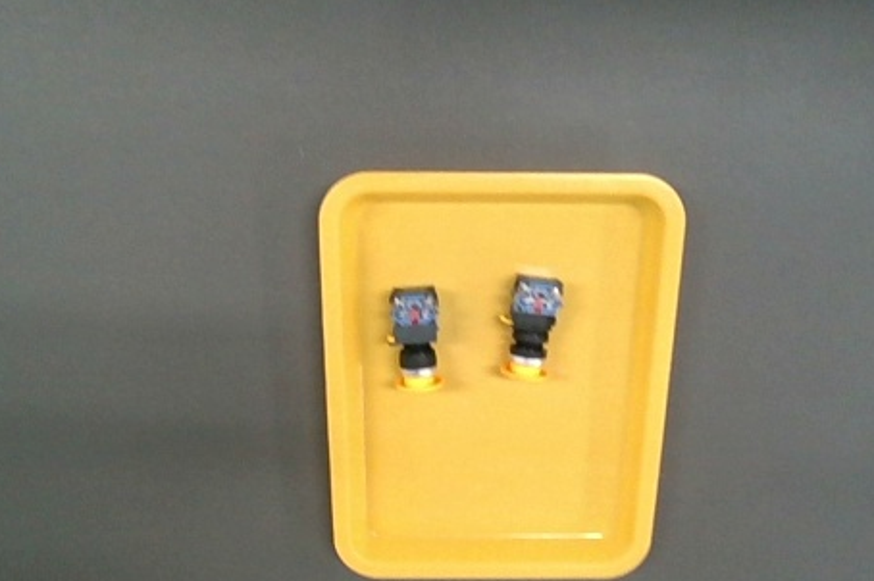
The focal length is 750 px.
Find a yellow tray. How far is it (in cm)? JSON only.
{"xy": [489, 476], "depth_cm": 63.3}
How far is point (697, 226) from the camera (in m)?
0.57
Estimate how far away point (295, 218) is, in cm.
56.8
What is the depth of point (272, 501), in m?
0.64
